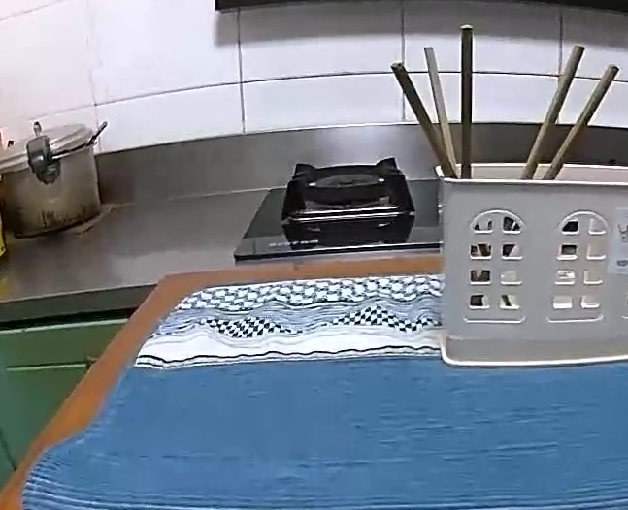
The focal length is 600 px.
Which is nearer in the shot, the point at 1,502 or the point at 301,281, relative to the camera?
the point at 1,502

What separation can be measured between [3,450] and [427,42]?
1076 mm

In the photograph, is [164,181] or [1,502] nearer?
[1,502]

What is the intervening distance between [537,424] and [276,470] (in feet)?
0.55

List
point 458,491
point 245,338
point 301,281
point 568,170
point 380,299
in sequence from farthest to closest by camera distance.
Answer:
point 301,281, point 380,299, point 245,338, point 568,170, point 458,491

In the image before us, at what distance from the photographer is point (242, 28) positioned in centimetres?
116.6

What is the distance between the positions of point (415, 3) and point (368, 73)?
6.86 inches

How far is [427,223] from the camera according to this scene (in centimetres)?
90.5

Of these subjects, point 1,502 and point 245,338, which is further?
point 245,338

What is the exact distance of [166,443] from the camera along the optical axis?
1.216 feet

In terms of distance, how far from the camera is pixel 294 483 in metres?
0.32

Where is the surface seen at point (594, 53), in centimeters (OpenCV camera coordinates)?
(56.4, -45.3, 112.6)

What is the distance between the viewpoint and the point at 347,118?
1.21 metres

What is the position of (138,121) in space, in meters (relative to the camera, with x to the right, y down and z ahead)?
(-0.382, -0.294, 1.235)

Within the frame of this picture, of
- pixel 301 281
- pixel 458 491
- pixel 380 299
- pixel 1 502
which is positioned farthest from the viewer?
pixel 301 281

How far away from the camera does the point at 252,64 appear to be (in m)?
1.19

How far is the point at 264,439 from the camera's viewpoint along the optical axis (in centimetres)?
36.9

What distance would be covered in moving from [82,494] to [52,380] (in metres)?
0.58

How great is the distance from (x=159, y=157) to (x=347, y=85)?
41.1cm

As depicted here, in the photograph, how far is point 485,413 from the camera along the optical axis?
37.0 centimetres

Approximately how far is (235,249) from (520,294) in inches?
19.81

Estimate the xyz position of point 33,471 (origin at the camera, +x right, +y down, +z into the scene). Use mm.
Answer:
(-174, 118, 316)

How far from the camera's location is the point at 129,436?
379 mm
